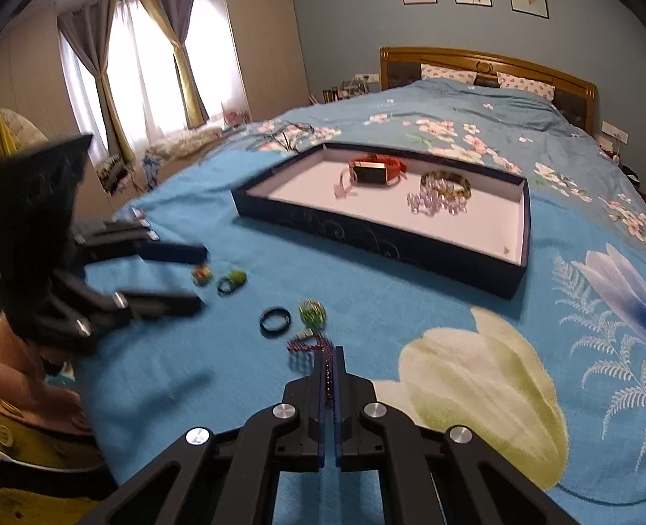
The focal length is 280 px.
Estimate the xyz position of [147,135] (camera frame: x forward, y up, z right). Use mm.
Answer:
(1879, 1160, -1535)

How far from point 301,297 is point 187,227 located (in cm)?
20.5

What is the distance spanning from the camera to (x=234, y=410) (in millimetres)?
134

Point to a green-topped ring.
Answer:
(231, 281)

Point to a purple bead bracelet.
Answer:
(311,348)

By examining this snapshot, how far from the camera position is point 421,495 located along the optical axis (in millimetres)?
42

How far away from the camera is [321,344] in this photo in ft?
0.52

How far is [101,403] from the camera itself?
0.452ft

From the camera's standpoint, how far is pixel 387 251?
0.696ft

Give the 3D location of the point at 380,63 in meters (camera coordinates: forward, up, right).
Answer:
(1.981, 1.821, 0.506)

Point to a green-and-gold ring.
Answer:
[312, 314]

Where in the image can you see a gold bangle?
(445,184)

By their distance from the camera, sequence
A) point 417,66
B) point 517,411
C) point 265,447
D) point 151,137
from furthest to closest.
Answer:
1. point 151,137
2. point 417,66
3. point 517,411
4. point 265,447

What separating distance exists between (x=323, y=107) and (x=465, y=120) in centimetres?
73.7

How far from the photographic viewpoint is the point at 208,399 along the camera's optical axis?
0.459 feet

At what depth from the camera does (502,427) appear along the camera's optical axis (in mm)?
100

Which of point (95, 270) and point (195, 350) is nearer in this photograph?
point (195, 350)

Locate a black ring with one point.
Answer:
[275,320]

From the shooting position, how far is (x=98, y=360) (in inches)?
6.67

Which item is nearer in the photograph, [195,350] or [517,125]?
[195,350]

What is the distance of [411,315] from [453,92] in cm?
188.6

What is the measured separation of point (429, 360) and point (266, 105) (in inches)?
109.09

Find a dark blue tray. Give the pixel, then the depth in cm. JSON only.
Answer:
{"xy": [396, 242], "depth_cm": 20.1}
